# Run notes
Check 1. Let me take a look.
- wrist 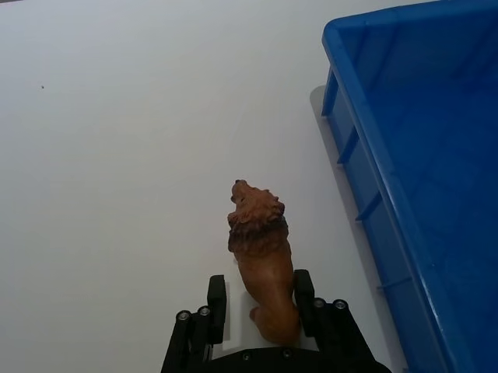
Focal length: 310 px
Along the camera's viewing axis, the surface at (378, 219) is 17 centimetres out.
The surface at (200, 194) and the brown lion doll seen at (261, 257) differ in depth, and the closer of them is the brown lion doll seen at (261, 257).
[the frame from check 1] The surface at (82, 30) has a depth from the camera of 29 centimetres.
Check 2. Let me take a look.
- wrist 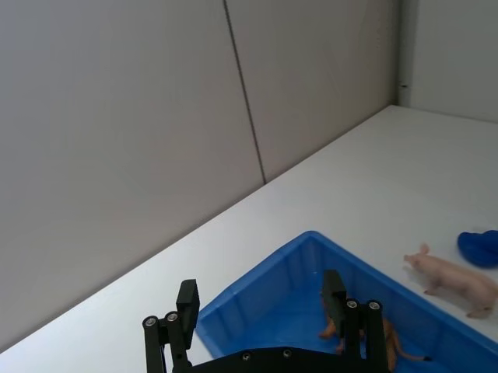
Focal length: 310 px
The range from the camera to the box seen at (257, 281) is 32 centimetres.
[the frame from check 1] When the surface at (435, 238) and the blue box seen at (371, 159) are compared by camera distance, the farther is the surface at (435, 238).
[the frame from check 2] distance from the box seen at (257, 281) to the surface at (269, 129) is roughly 31 centimetres
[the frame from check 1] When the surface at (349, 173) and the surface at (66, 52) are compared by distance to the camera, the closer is the surface at (349, 173).
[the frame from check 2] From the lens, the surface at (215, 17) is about 43 centimetres away.
